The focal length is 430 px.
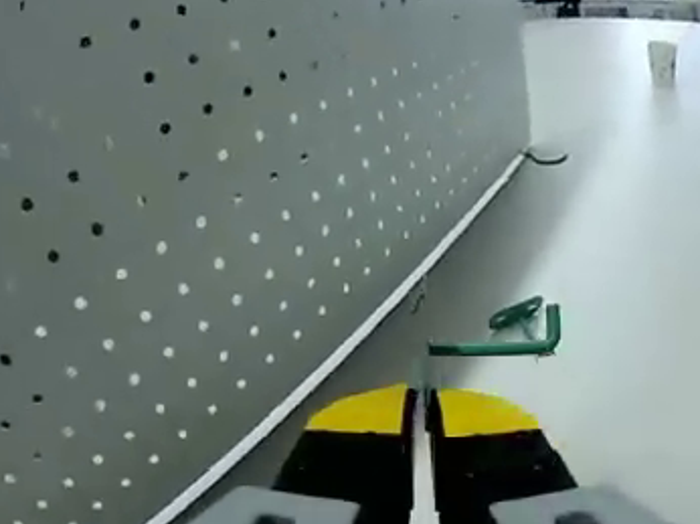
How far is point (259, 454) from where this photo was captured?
26.9cm

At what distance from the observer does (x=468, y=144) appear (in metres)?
0.40

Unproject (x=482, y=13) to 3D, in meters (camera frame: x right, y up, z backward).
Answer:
(0.130, 0.251, -0.366)

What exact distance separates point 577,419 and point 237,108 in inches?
10.52

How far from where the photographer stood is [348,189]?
29.1 centimetres

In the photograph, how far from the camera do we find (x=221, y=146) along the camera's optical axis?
0.21 meters

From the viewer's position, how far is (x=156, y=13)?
0.525 feet

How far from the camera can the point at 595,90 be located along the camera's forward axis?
0.68 m

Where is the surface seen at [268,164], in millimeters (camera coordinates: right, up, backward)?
(-47, 53, -235)

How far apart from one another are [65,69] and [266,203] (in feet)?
0.44

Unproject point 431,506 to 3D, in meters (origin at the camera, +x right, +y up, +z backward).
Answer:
(0.040, -0.141, -0.212)

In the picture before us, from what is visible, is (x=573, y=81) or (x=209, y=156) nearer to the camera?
(x=209, y=156)

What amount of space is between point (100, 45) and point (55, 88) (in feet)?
0.09

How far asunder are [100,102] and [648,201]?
1.558 feet

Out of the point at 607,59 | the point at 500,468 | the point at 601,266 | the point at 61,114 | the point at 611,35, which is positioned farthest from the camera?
the point at 611,35

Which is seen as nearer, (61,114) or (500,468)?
(500,468)

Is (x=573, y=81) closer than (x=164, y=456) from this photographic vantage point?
No

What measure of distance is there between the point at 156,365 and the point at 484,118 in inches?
14.98

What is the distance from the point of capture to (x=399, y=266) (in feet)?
1.18

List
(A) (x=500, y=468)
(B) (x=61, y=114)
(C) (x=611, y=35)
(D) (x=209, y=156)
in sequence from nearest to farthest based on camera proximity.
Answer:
1. (A) (x=500, y=468)
2. (B) (x=61, y=114)
3. (D) (x=209, y=156)
4. (C) (x=611, y=35)

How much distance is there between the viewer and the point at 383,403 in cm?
10.2

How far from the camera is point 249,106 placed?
0.22m

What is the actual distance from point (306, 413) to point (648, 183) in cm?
42.5
